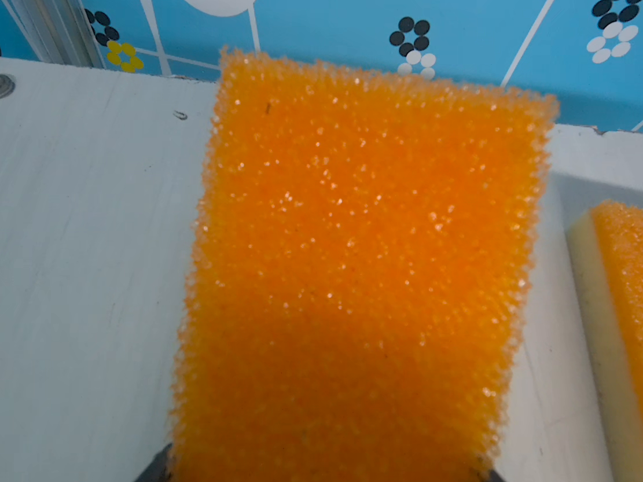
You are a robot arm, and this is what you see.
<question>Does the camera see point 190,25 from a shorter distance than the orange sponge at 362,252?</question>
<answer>No</answer>
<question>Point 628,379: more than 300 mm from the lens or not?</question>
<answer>No</answer>
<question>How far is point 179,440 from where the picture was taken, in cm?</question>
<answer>7.1 cm</answer>
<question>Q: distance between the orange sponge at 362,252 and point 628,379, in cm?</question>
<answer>11.7 cm</answer>
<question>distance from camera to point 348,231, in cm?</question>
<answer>7.0 cm</answer>
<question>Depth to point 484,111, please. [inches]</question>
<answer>2.8 in</answer>
